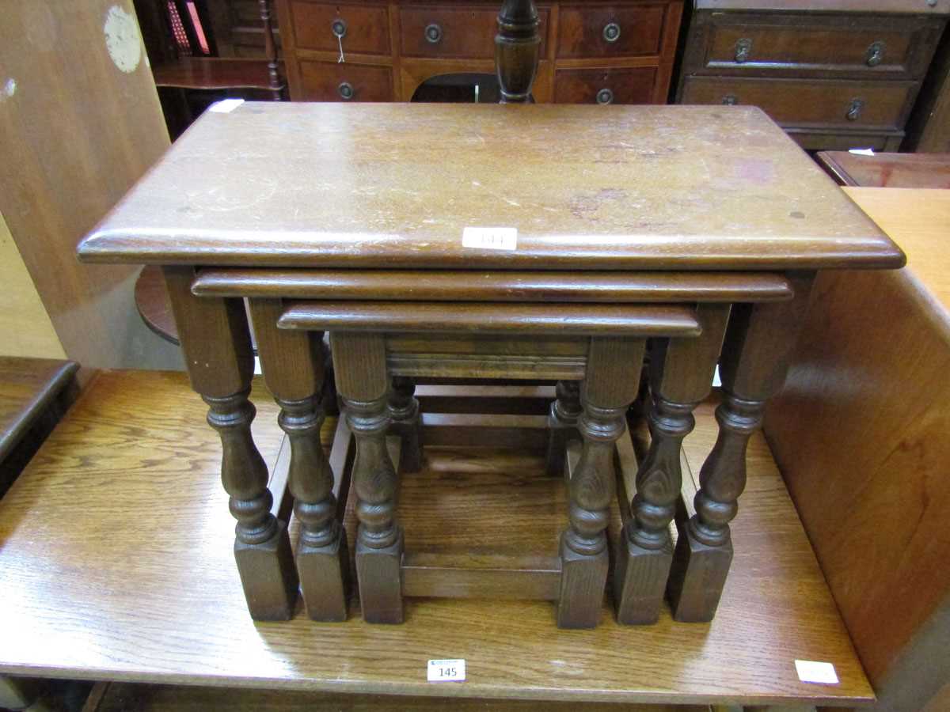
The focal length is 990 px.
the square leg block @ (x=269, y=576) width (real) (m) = 0.05
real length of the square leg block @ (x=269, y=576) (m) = 0.08
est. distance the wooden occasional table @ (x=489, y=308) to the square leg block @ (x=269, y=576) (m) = 0.32
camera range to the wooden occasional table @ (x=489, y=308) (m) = 0.65
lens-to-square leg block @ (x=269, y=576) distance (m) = 0.81
